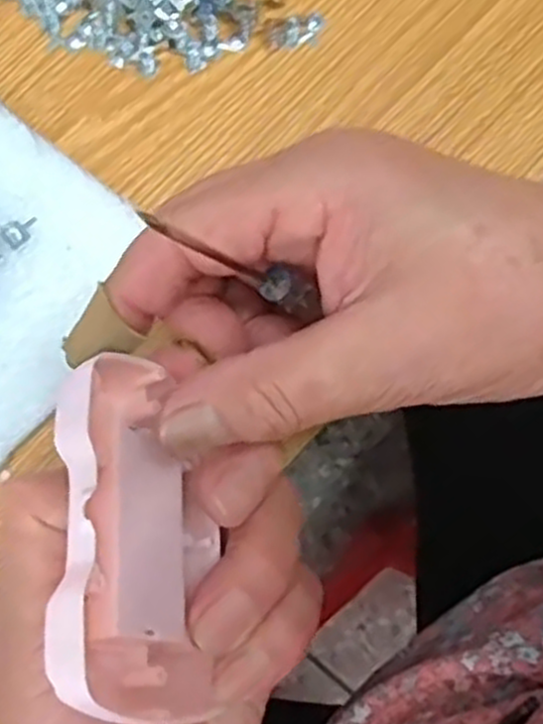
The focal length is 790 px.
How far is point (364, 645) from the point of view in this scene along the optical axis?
1006 mm

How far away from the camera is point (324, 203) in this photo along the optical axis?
186 millimetres

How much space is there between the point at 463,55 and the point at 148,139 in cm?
13.5

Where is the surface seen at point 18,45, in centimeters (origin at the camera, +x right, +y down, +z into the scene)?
(-10.6, -13.3, 31.3)

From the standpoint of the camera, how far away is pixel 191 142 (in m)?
0.311

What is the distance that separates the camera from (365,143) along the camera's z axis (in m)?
0.193

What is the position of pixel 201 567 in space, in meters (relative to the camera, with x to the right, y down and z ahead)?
(-0.020, 0.055, 0.214)

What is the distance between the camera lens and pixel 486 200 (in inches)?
7.35

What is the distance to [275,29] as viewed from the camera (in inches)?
12.73

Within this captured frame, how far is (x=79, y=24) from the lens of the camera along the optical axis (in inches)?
12.39

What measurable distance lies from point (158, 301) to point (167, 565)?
0.220 feet

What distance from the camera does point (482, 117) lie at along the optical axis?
12.83 inches

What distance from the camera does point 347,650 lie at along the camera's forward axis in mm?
1001

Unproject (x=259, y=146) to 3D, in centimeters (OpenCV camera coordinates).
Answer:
(-0.6, -8.7, 31.4)

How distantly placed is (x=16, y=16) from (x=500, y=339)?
0.812 feet
